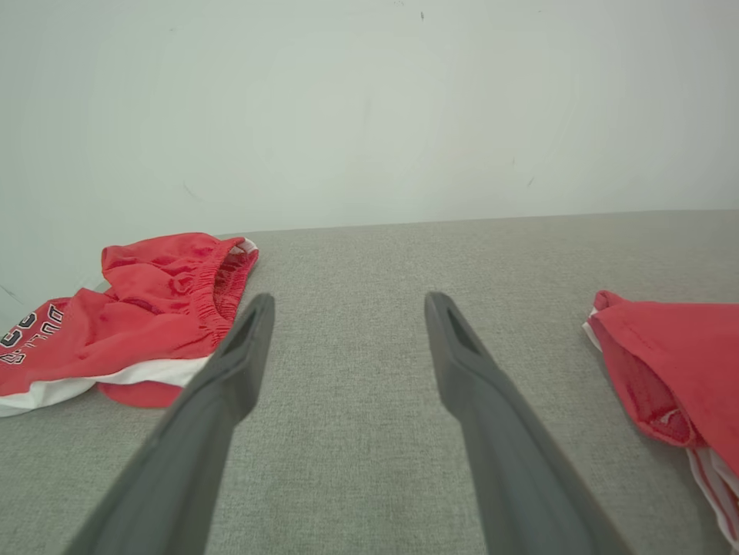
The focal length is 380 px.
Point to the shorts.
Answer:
[115, 323]

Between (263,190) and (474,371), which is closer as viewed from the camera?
(474,371)

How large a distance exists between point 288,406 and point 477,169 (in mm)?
528

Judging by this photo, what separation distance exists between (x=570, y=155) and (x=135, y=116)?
2.312 feet

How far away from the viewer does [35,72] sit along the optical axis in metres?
0.55

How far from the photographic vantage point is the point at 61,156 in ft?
2.01

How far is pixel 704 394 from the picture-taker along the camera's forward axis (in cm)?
19.5

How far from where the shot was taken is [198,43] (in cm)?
54.7

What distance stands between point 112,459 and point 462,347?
0.24 m

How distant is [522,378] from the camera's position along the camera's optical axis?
245 millimetres

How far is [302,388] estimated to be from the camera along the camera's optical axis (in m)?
0.25

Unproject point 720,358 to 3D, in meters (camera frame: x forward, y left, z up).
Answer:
(0.212, -0.195, -0.045)

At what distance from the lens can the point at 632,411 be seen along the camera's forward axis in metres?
0.22

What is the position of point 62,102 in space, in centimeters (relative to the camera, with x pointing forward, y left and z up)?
(57.6, 49.8, 28.6)

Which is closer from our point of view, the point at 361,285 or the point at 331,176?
the point at 361,285

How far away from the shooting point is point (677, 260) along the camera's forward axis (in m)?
0.36

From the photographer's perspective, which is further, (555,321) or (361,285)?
(361,285)

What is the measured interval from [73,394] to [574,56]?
2.352 feet
